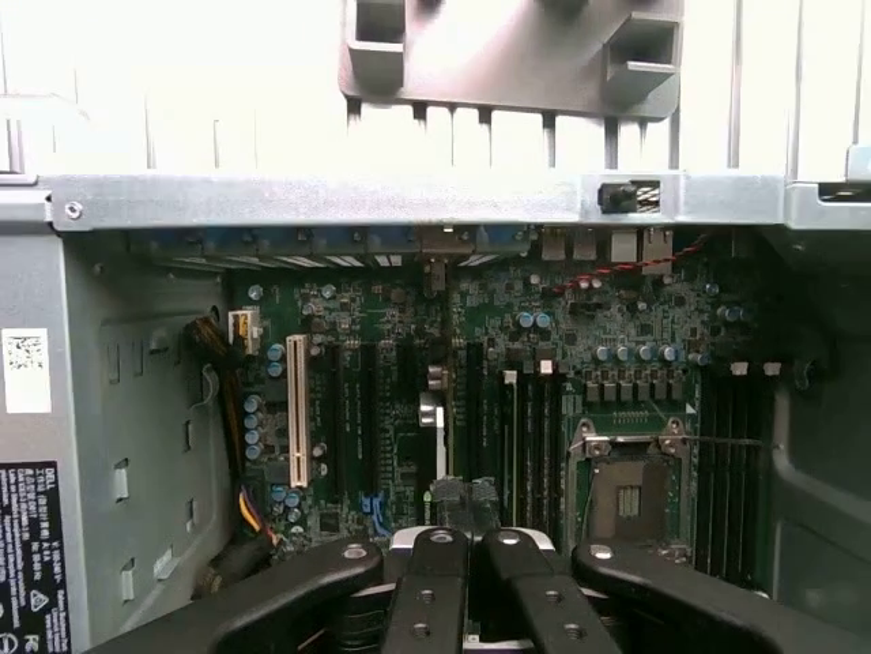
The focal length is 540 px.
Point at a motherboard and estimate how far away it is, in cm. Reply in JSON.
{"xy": [536, 375], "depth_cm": 30.8}
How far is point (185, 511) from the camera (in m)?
0.25
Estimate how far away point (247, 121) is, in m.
0.32
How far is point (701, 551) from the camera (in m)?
0.33
